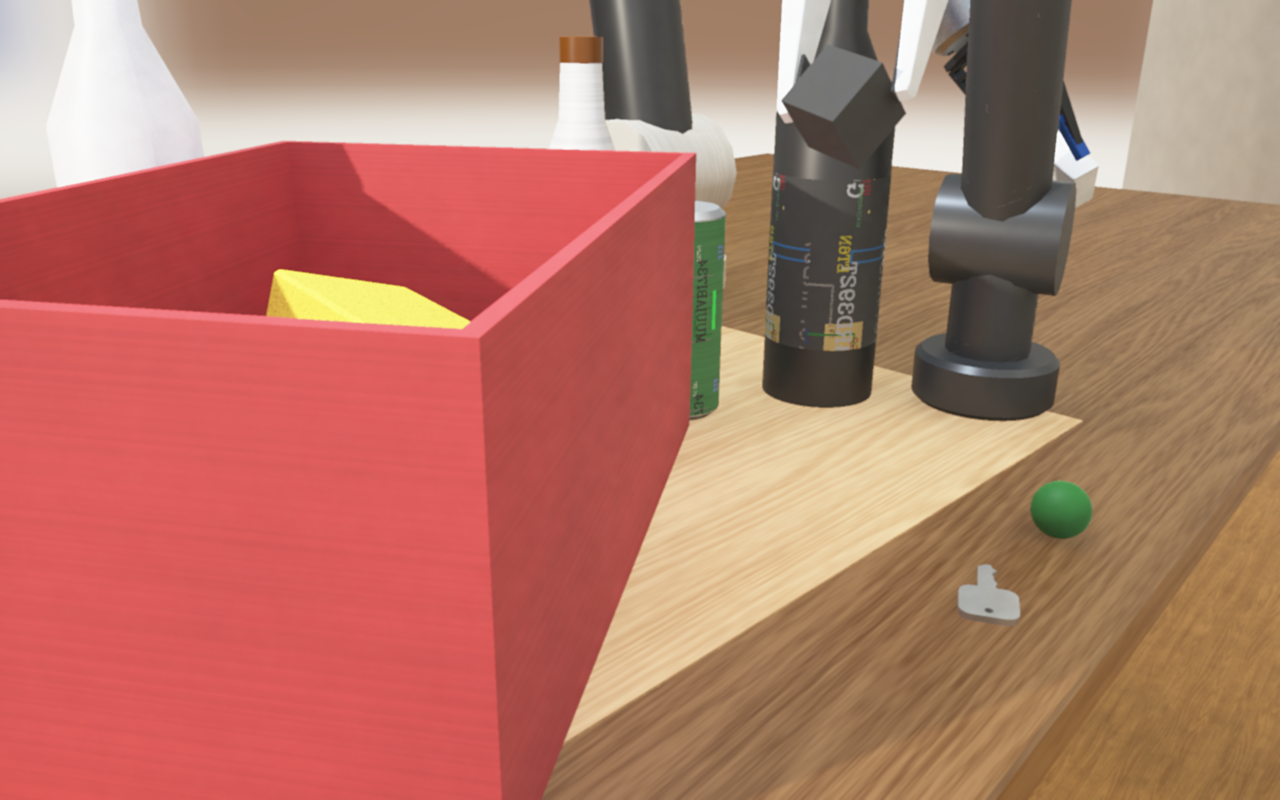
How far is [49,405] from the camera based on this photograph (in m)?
0.275

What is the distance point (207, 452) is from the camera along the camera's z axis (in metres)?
0.271

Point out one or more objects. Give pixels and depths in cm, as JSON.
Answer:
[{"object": "key", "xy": [988, 600], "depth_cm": 45.4}, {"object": "ball", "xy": [1061, 509], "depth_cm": 50.0}]

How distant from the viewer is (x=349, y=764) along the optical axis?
298 mm

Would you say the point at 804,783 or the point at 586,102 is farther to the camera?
the point at 586,102

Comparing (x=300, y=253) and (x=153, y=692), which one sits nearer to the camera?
(x=153, y=692)

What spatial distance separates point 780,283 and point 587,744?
0.383 metres

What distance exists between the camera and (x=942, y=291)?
991mm

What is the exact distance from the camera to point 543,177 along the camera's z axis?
24.02 inches

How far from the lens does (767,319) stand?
0.697m

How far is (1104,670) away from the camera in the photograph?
430 millimetres

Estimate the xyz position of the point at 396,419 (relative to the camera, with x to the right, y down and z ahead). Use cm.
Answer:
(-6.1, 0.5, 25.7)

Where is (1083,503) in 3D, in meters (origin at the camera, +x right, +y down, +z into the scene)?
(0.217, 0.051, 0.501)

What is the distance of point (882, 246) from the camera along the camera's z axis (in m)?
0.667

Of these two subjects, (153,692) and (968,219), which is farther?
(968,219)

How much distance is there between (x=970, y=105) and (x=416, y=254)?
0.348 m

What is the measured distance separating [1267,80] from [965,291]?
4.025 meters

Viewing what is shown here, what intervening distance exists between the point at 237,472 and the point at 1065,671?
0.322 meters
